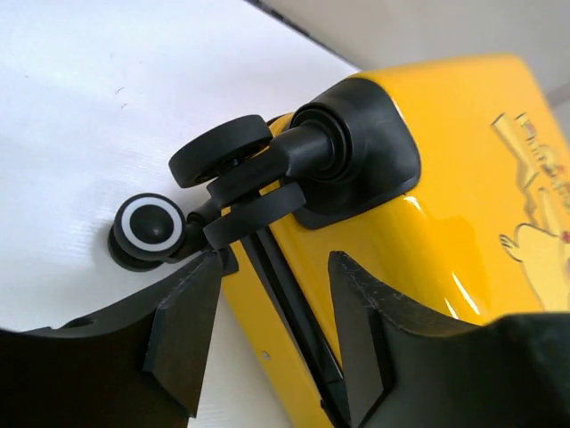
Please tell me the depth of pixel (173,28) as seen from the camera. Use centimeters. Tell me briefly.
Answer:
From the lens, pixel (173,28) is about 40 centimeters away.
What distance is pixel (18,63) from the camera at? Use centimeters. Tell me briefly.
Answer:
Along the camera's viewing axis, pixel (18,63) is 29 centimeters out.
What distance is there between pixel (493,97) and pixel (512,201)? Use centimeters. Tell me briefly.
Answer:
The straight-line distance between pixel (493,97) and pixel (512,201) is 9 centimeters.
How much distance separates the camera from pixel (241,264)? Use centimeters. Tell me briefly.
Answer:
The depth of pixel (241,264) is 28 centimeters.
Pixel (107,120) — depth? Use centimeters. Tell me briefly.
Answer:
The camera sees pixel (107,120) at a depth of 32 centimeters.
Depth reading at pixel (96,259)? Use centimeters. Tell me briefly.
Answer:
From where the picture was taken, pixel (96,259) is about 28 centimeters away.
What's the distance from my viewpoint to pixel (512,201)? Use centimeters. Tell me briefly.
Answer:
From the lens, pixel (512,201) is about 26 centimeters away.
